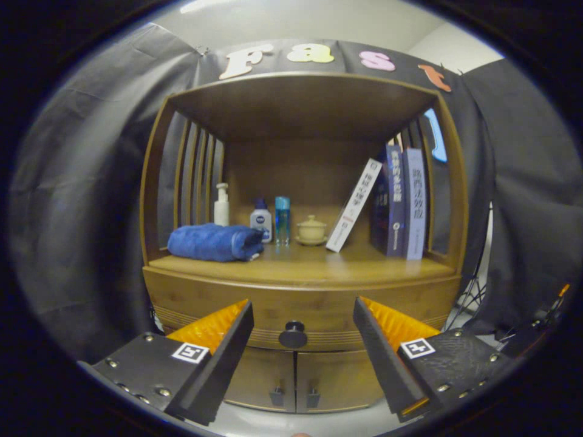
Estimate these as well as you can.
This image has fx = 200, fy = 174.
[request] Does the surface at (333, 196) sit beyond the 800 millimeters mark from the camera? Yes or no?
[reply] No
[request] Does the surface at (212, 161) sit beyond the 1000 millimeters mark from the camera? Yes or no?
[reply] No
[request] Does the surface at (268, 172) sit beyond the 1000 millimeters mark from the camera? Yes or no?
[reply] No
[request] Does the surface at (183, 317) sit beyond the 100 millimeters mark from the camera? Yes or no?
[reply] Yes
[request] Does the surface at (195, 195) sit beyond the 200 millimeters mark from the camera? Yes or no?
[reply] Yes
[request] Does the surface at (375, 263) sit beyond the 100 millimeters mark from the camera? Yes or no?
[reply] Yes
